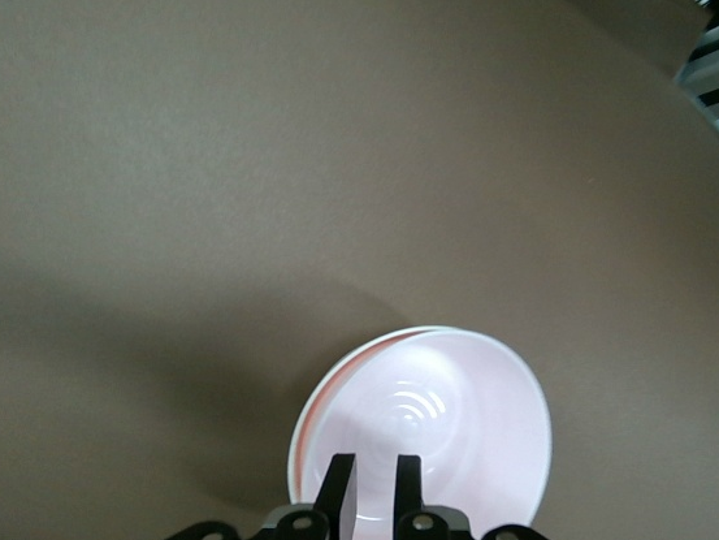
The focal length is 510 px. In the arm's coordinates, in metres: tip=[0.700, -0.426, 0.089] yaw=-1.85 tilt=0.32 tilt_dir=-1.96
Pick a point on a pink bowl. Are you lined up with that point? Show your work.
Pink bowl: pixel (445, 418)
Spot straight below the gripper: (335, 410)
Offset right in the picture ≈ 0.059 m
Offset up in the picture ≈ -0.015 m
Picture right, in the arm's axes = (cos(yaw), sin(yaw)) = (cos(-1.85), sin(-1.85)) = (-0.276, -0.961)
Picture up, in the arm's axes = (-sin(yaw), cos(yaw)) = (0.961, -0.276)
Move = offset right * picture right + offset up * picture up = 0.059 * (-0.276, -0.961) + (-0.015) * (0.961, -0.276) = (-0.031, -0.053) m
Goal = tip + move = (0.700, -0.426) + (-0.031, -0.053) = (0.669, -0.479) m
Distance to move = sqrt((-0.031)^2 + (-0.053)^2) = 0.061 m
Lined up (within 0.02 m)? 0.061 >= 0.02, so no
